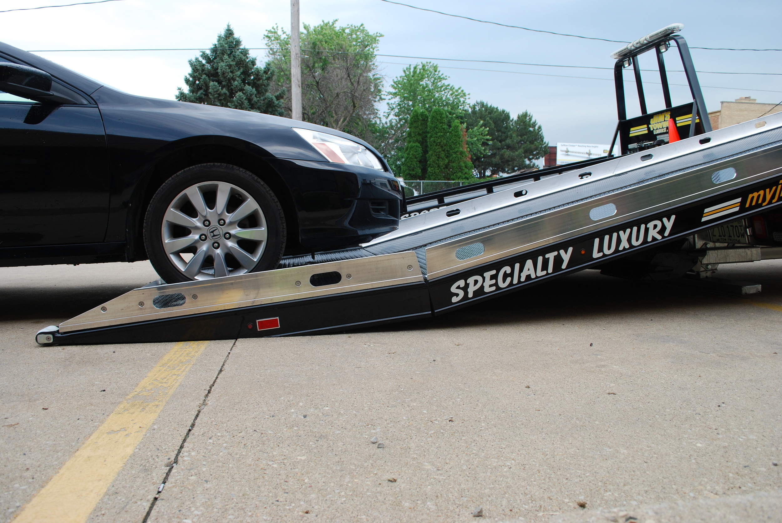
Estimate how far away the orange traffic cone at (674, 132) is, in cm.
524.2
